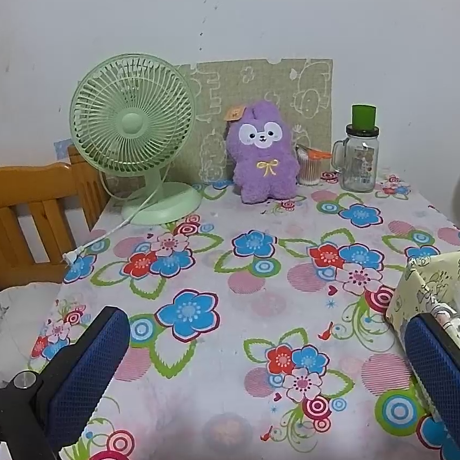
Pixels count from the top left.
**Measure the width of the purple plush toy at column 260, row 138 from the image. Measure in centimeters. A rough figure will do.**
Approximately 12 centimeters.

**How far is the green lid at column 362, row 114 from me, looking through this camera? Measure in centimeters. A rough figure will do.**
Approximately 66 centimeters.

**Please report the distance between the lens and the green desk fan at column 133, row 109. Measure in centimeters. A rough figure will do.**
Approximately 49 centimeters.

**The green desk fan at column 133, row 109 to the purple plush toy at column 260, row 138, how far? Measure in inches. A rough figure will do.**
Approximately 11 inches.

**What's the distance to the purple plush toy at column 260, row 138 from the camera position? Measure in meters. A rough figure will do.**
Approximately 0.68 meters.

